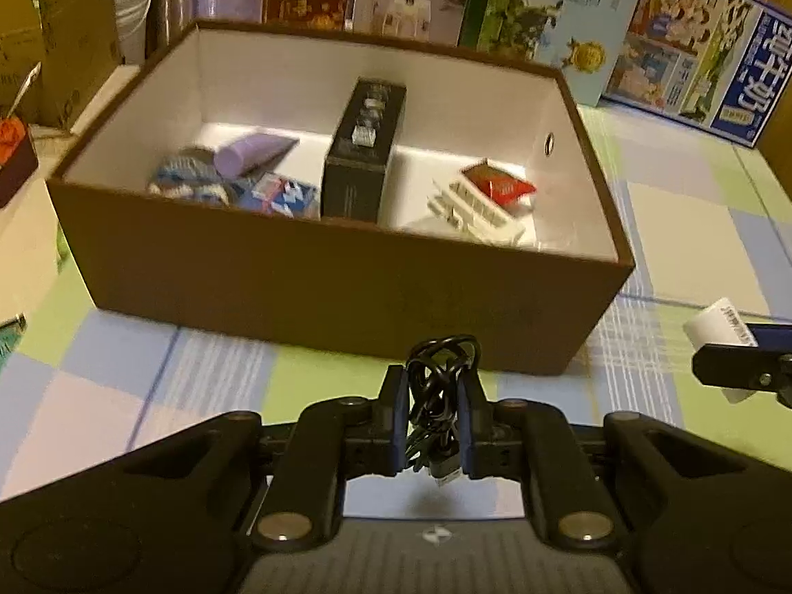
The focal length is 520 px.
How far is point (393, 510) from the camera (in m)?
0.26
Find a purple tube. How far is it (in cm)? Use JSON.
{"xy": [255, 151], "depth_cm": 40.6}
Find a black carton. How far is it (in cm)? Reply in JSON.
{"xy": [363, 154], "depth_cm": 35.5}
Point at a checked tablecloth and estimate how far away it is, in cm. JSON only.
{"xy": [676, 203], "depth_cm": 53.9}
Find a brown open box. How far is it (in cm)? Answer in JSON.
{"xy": [339, 285], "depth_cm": 28.1}
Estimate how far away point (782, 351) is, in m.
0.17
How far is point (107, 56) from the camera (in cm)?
109.4
